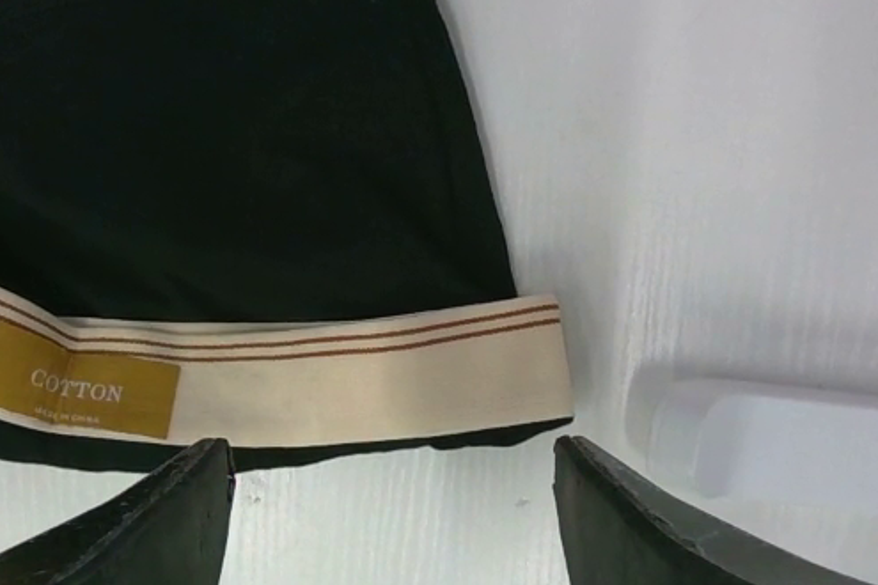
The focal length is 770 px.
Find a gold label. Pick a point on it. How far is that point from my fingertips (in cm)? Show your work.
Where the fingertips would meet: pixel (388, 451), depth: about 15.0 cm
Gold label: pixel (73, 389), depth: about 22.4 cm
Forward = object depth - fingertip depth = 22.4 - 15.0 = 7.4 cm
Right of the fingertips: about -9.3 cm
Down from the fingertips: about -1.0 cm
Straight-line distance = sqrt(forward^2 + right^2 + down^2) = sqrt(7.4^2 + (-9.3)^2 + (-1.0)^2) = 11.9 cm
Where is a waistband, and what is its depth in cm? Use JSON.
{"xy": [449, 371], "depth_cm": 21.4}
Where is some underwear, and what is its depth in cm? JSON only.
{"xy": [94, 236], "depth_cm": 23.3}
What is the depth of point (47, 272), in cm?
23.7
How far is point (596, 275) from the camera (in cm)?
21.8
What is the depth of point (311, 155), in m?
0.217
